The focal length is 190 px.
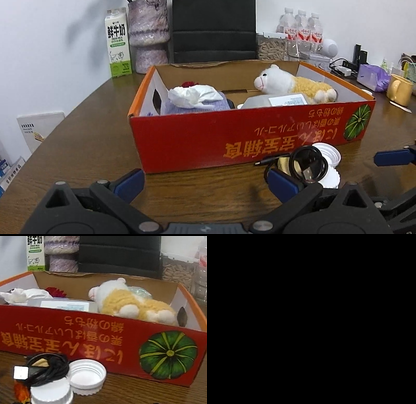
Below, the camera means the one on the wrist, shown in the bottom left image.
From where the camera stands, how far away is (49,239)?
61.7cm

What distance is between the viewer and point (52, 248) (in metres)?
0.62

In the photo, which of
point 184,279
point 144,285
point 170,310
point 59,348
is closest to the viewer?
point 59,348

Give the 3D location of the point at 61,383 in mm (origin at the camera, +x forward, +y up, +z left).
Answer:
(170, -58, 39)

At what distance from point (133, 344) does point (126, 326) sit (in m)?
0.02

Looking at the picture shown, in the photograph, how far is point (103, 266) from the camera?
0.61 meters

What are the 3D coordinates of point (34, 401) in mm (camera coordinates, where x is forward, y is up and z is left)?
(156, -72, 63)

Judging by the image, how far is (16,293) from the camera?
0.933 ft

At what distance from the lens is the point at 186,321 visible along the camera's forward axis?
0.26 metres

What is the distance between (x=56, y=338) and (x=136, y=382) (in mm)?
102

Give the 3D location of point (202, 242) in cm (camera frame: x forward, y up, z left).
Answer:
(55.4, 27.2, -33.1)

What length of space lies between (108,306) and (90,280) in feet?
0.61

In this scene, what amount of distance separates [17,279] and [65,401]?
306 mm

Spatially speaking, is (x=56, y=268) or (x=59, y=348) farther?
(x=56, y=268)

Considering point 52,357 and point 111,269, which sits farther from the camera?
point 111,269

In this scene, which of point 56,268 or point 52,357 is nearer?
point 52,357

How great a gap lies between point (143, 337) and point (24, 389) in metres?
0.12

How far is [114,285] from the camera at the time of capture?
11.34 inches

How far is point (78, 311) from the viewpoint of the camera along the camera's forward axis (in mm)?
188

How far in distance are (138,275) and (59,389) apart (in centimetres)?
48.8

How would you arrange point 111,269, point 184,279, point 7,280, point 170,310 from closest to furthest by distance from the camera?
point 170,310 → point 7,280 → point 184,279 → point 111,269

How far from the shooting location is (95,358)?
0.687 feet

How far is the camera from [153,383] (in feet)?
0.67
